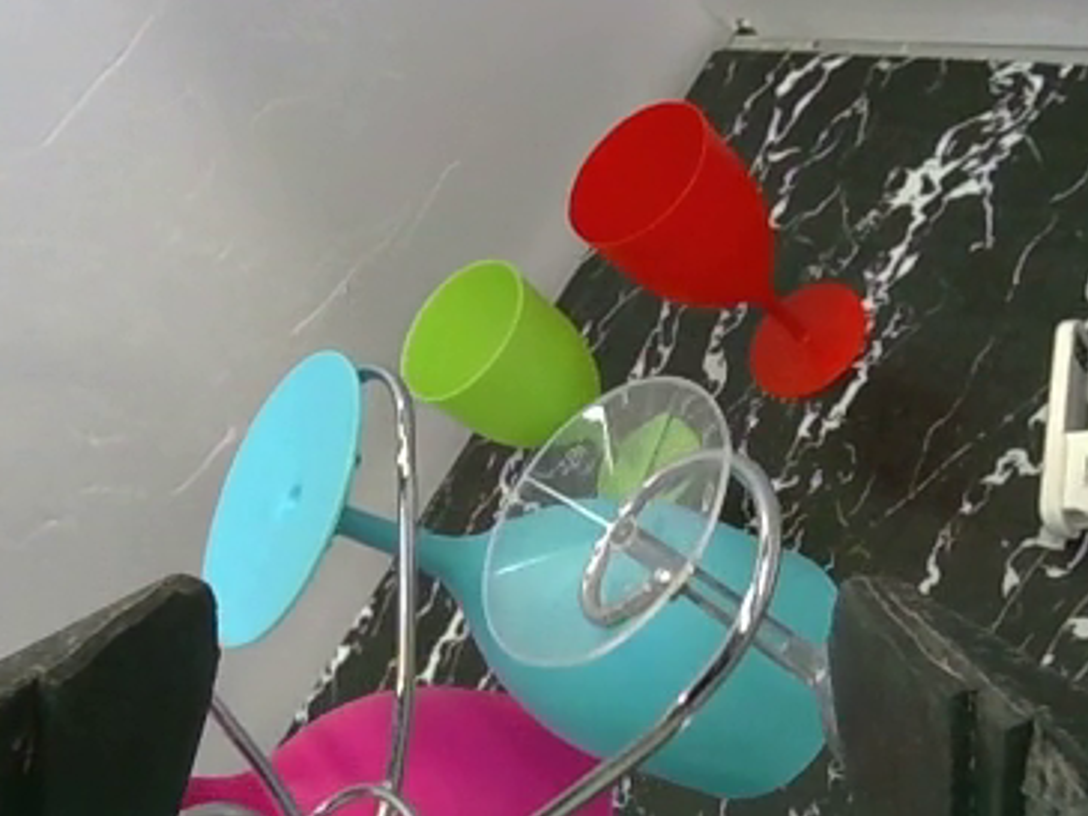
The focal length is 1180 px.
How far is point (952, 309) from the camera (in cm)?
61.8
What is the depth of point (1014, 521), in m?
0.54
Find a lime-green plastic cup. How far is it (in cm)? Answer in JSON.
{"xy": [494, 354], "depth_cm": 62.4}
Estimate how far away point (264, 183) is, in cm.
72.9
